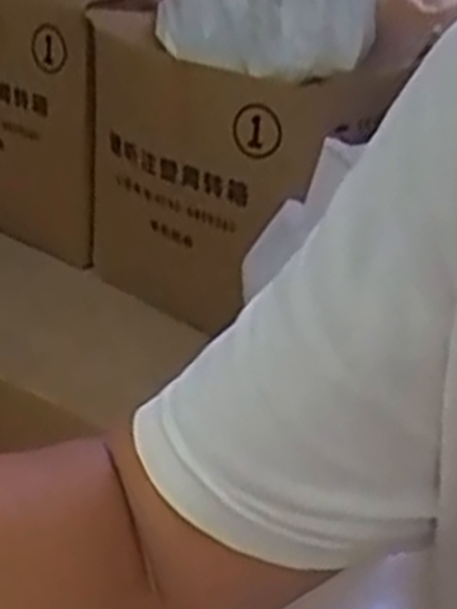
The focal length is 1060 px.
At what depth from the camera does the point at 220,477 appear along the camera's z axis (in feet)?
1.122

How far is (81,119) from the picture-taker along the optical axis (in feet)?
7.396

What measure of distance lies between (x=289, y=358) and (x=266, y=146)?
153.4cm

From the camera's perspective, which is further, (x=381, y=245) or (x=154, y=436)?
(x=154, y=436)

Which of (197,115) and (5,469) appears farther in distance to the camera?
(197,115)

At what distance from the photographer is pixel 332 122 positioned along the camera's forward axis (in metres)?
1.884

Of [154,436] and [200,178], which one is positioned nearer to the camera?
[154,436]

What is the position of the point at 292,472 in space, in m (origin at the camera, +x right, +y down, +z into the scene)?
(0.020, 0.052, 0.324)

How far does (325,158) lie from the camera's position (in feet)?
4.895

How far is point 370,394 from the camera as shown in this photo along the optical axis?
30.8cm

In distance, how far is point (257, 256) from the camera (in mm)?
1690

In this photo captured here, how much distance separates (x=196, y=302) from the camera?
2.114m

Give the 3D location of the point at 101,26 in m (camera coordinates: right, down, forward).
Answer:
(-0.241, -0.515, 2.043)

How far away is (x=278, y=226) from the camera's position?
1.633 metres

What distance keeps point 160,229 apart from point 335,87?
42.5cm

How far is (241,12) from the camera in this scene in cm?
191.1

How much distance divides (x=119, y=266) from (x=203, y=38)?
0.565m

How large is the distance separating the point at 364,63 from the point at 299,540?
164.2cm

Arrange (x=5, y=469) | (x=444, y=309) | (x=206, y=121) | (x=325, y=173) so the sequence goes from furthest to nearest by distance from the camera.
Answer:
(x=206, y=121) → (x=325, y=173) → (x=5, y=469) → (x=444, y=309)

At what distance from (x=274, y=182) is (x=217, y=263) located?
0.203m

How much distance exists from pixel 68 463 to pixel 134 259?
1.819m

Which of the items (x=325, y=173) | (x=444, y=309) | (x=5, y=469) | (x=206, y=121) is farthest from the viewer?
(x=206, y=121)

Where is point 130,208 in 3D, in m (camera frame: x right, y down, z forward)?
(-0.195, -0.187, 2.104)
